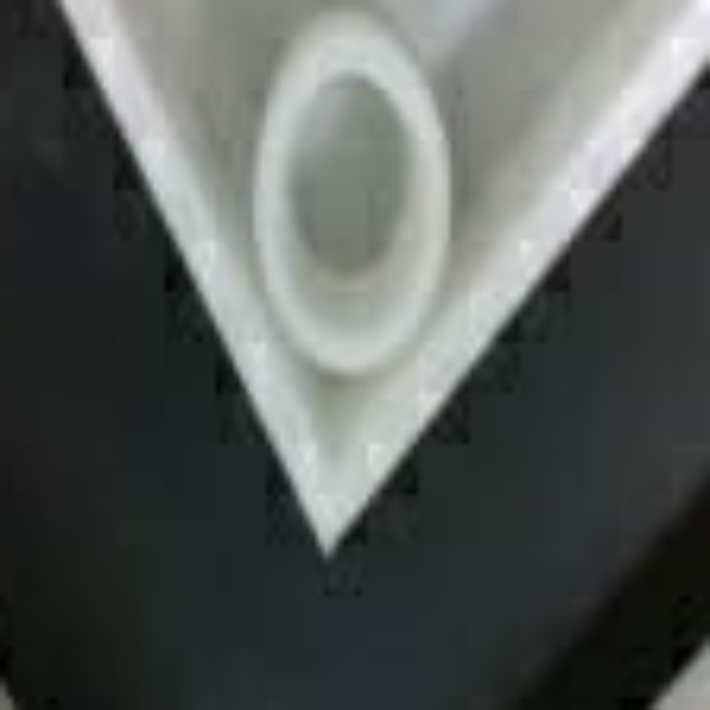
Work out how far the round socket @ (358, 180) is from the camera's viewpoint.
(A) 12 centimeters
(B) 19 centimeters
(B)
Tell me if the spot at pixel (256, 643) is beyond 10 centimeters from the camera.
(A) Yes
(B) No
(A)
What is the Euclidean distance between the spot at pixel (256, 643) and the round socket @ (358, 180)?
(A) 6 centimeters
(B) 10 centimeters
(C) 3 centimeters
(D) 17 centimeters
(A)
Give me the range from the camera to the spot at pixel (110, 15).
(A) 16 centimeters
(B) 64 centimeters
(C) 32 centimeters
(D) 130 centimeters
(A)
What's the distance to the spot at pixel (358, 421) from the camera position?
(A) 17 centimeters
(B) 9 centimeters
(A)
Does the spot at pixel (313, 459) sit beyond the 8 centimeters mark from the camera?
(A) Yes
(B) No
(A)
